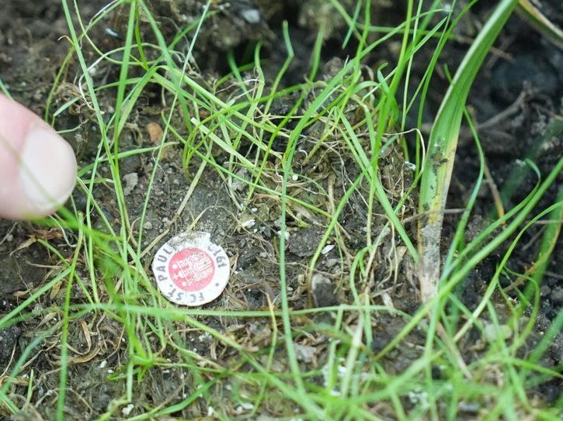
the red and white badge near (191, 269)_width: 1.5 cm
the red and white badge near (191, 269) distance from viewpoint: 18.7 cm
